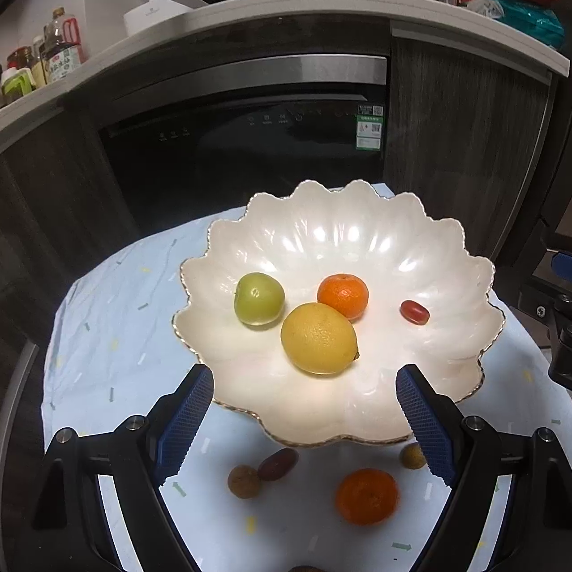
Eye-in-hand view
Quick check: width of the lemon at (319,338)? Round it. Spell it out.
six centimetres
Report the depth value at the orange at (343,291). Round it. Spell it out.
twenty-four centimetres
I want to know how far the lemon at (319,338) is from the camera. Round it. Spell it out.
twenty centimetres
